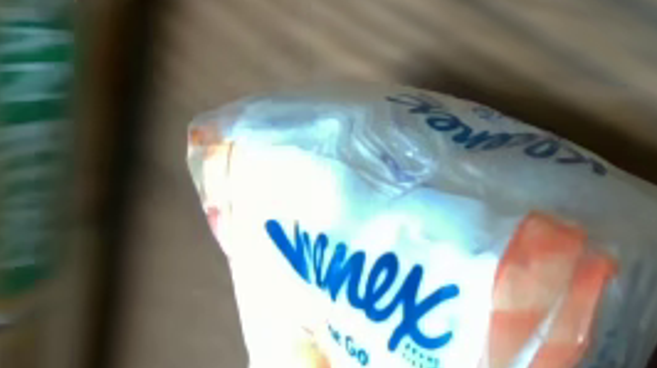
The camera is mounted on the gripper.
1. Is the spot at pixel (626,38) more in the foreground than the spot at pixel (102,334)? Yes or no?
yes
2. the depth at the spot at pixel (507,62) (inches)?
Roughly 3.9 inches from the viewpoint.
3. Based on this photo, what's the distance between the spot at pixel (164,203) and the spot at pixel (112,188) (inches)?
Around 0.7 inches, point to point.
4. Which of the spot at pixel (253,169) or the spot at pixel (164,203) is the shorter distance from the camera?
Going with the spot at pixel (253,169).
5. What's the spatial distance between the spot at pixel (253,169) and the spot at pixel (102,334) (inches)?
I get 4.9 inches.
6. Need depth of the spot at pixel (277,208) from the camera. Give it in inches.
About 3.1 inches.
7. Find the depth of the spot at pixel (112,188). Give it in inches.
I'd estimate 6.8 inches.
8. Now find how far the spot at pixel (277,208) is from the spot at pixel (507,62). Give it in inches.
Roughly 1.5 inches in a straight line.
